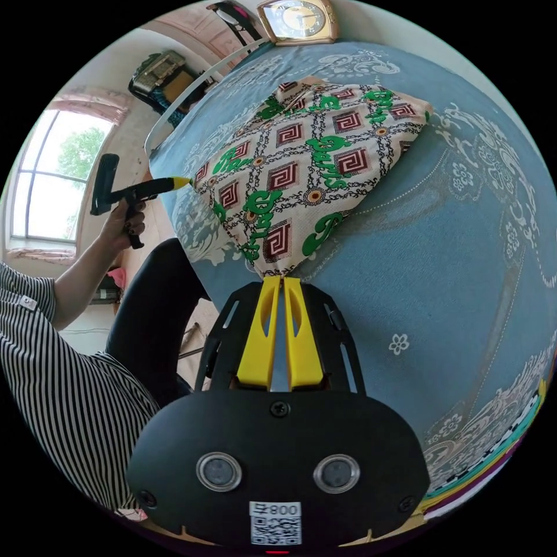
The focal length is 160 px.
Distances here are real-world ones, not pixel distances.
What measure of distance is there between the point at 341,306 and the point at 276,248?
0.138 meters

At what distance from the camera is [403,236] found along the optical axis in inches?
7.32

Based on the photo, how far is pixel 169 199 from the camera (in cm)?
50.2

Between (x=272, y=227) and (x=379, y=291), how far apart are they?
195 mm

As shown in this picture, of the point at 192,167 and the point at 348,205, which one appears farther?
the point at 192,167

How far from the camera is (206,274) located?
35.5 cm

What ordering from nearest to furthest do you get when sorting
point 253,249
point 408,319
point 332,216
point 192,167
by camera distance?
point 408,319, point 332,216, point 253,249, point 192,167

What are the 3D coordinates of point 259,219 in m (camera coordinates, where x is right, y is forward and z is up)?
(-0.033, 0.278, 0.105)

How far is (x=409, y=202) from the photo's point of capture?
0.593 feet

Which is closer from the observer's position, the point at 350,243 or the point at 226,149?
the point at 350,243

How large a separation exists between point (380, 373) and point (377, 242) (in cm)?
19.0

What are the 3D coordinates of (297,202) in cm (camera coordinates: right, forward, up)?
(3.0, 25.0, 12.5)

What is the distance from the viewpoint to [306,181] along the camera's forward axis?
9.56 inches

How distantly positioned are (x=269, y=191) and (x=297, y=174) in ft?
0.191

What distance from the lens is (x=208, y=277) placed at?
0.353 metres

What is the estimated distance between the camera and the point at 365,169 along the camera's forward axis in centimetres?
19.8

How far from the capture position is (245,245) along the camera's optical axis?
29.7 centimetres

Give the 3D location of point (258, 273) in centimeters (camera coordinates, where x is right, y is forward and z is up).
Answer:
(-3.6, 28.5, 1.0)

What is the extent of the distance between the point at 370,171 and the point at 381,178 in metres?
0.023

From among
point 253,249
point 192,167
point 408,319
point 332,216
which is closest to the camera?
point 408,319

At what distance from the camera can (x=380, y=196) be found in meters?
0.201

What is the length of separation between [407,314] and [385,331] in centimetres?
3.9

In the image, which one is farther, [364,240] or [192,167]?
[192,167]
